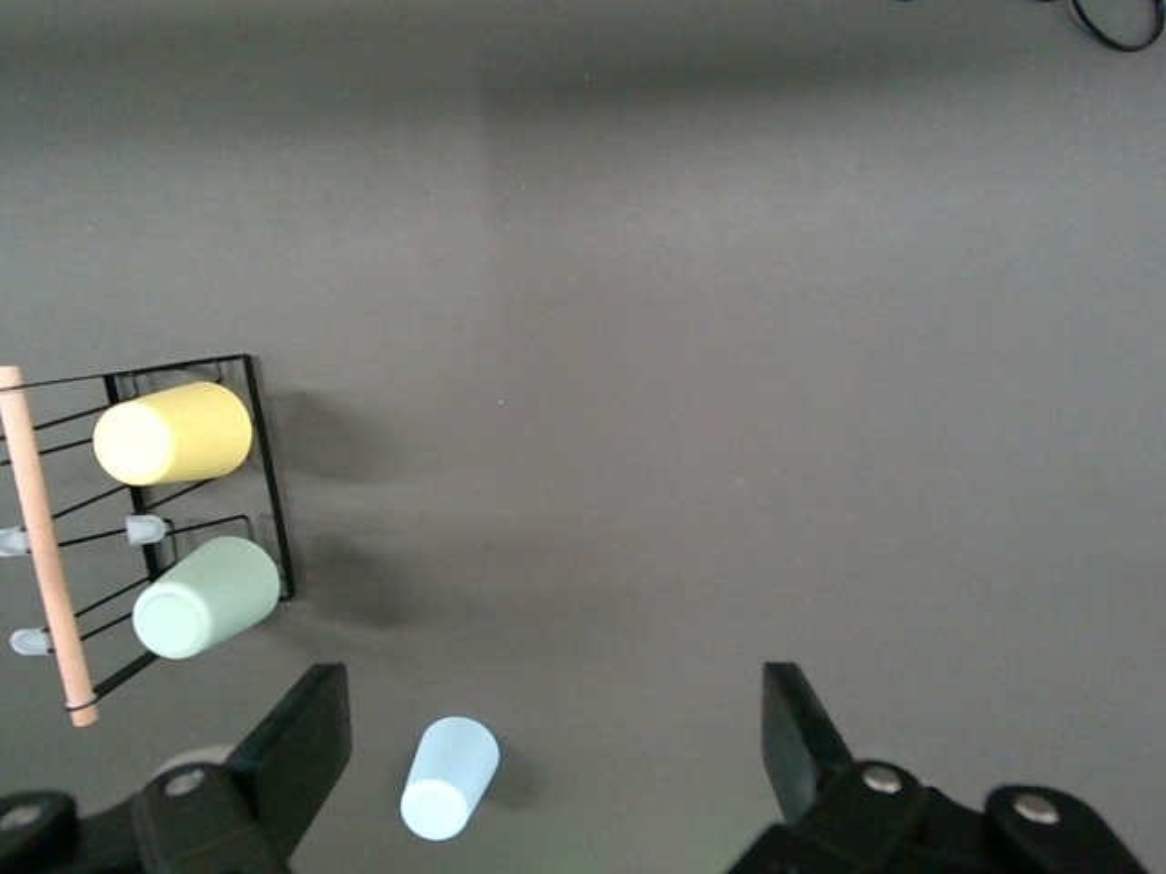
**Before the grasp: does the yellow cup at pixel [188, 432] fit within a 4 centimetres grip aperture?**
no

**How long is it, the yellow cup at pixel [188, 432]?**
11.4 centimetres

